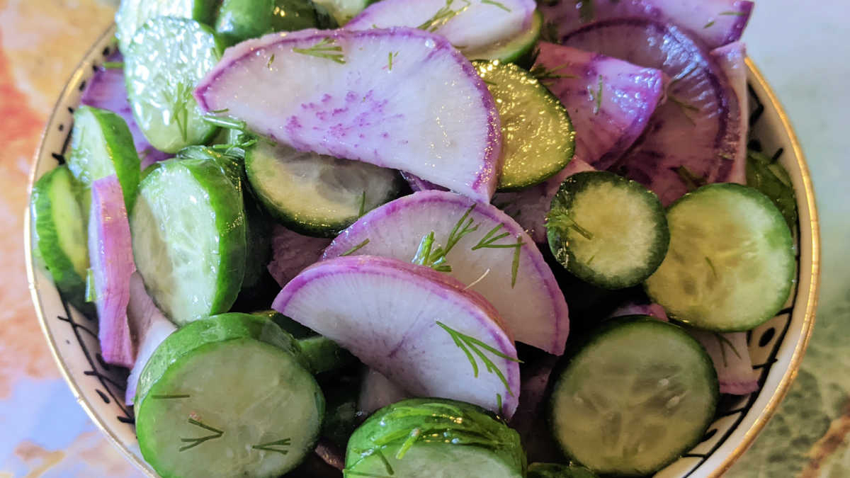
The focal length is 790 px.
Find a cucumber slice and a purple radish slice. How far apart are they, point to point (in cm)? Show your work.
Cucumber slice: at (190, 239), depth: about 15.9 cm
Purple radish slice: at (365, 102), depth: about 16.2 cm
Offset across the image: about 4.5 cm
Depth offset = 16.2 - 15.9 = 0.3 cm
Total distance = sqrt(offset across the image^2 + depth offset^2) = sqrt(4.5^2 + 0.3^2) = 4.5 cm
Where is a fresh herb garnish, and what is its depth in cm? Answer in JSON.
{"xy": [477, 350], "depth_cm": 14.0}
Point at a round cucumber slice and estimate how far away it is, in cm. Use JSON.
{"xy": [228, 401], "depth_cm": 14.0}
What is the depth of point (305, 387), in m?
0.142
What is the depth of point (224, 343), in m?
0.137
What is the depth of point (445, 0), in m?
0.181
